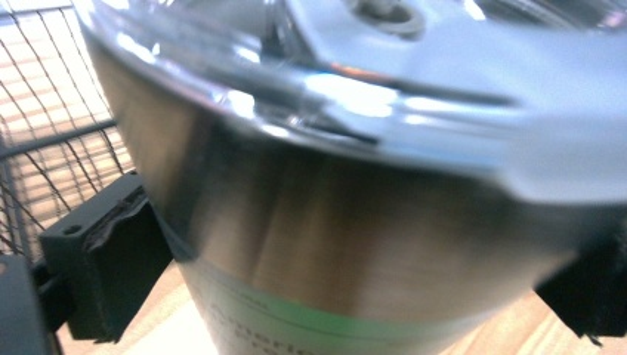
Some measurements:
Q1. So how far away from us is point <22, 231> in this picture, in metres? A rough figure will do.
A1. Around 0.19 metres.

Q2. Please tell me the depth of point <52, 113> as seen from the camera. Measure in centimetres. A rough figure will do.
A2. It's 26 centimetres away.

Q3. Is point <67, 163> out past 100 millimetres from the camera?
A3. yes

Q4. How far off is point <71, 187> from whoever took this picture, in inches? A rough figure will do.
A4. Point <71, 187> sits about 8 inches away.

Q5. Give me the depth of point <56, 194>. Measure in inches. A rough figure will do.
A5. Close to 8 inches.

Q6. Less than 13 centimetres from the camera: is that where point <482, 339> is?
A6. no

